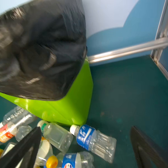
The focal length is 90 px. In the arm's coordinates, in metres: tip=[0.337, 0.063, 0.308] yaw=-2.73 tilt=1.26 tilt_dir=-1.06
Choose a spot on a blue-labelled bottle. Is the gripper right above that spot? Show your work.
Blue-labelled bottle: pixel (92, 139)
Where the gripper would land: (106, 160)
Error right in the image ~ -0.034 m
Error up in the image ~ 0.047 m
Image right, in the arm's axes = (cos(yaw), sin(yaw)) = (cos(-2.73), sin(-2.73)) = (-0.916, -0.400)
Image up, in the arm's axes = (-sin(yaw), cos(yaw)) = (0.400, -0.916)
Move = error right * image right + error up * image up = -0.034 * (-0.916, -0.400) + 0.047 * (0.400, -0.916) = (0.050, -0.029) m
New position = tip + move = (0.337, 0.063) + (0.050, -0.029) = (0.387, 0.034) m
Distance to move = sqrt(0.050**2 + (-0.029)**2) = 0.058 m
Lined up (within 0.02 m)? 0.058 >= 0.02, so no
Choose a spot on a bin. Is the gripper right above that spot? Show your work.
Bin: pixel (64, 104)
Where the gripper would land: (106, 160)
Error right in the image ~ -0.079 m
Error up in the image ~ 0.097 m
Image right, in the arm's axes = (cos(yaw), sin(yaw)) = (cos(-2.73), sin(-2.73)) = (-0.916, -0.400)
Image up, in the arm's axes = (-sin(yaw), cos(yaw)) = (0.400, -0.916)
Move = error right * image right + error up * image up = -0.079 * (-0.916, -0.400) + 0.097 * (0.400, -0.916) = (0.111, -0.057) m
New position = tip + move = (0.337, 0.063) + (0.111, -0.057) = (0.448, 0.006) m
Distance to move = sqrt(0.111**2 + (-0.057)**2) = 0.125 m
Lined up (within 0.02 m)? 0.125 >= 0.02, so no
